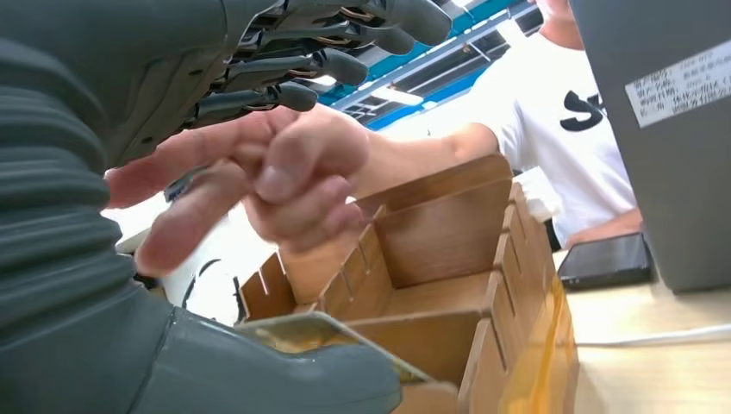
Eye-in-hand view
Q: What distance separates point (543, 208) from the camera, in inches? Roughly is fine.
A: roughly 7in
